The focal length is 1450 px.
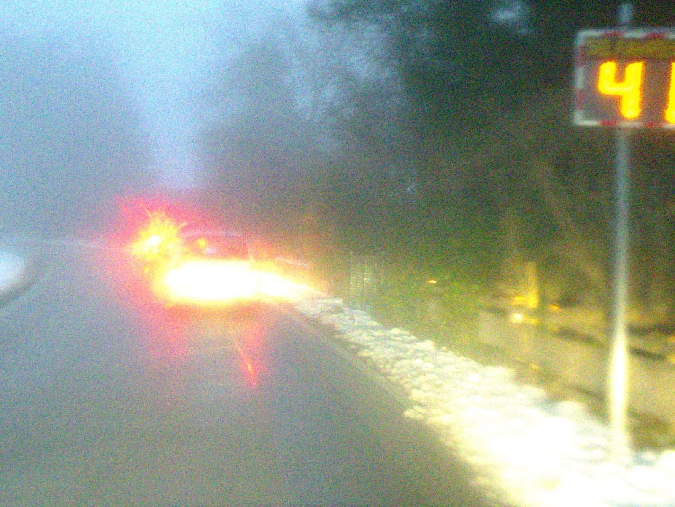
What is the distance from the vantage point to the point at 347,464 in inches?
371

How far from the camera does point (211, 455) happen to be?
32.1ft

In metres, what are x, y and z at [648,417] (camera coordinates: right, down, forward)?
(2.11, 1.11, 9.87)

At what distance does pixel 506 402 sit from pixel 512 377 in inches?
78.4

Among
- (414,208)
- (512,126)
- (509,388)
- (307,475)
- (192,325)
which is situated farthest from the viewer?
(192,325)

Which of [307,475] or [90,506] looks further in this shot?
[307,475]

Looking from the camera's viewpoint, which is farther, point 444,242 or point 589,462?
point 444,242

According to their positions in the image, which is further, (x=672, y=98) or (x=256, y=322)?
(x=256, y=322)

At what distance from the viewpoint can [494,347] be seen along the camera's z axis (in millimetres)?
15578

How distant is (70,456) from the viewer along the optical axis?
9.52m

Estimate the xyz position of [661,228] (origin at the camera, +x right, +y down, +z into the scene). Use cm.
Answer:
(238, -18, 1067)

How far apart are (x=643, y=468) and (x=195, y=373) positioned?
21.9ft

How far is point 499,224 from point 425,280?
4781 mm

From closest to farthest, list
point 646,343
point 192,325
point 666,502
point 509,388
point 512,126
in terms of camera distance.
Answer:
point 666,502 → point 646,343 → point 512,126 → point 509,388 → point 192,325

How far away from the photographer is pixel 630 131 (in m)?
8.31

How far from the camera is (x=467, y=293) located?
649 inches

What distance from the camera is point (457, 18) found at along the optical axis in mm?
12436

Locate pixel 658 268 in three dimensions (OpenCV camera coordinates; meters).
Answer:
(2.10, 0.10, 9.47)

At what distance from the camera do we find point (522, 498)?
824 centimetres

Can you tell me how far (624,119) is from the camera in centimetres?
832

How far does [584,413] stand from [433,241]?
316 inches

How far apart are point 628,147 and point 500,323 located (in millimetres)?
6992

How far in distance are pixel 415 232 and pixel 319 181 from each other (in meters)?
14.3
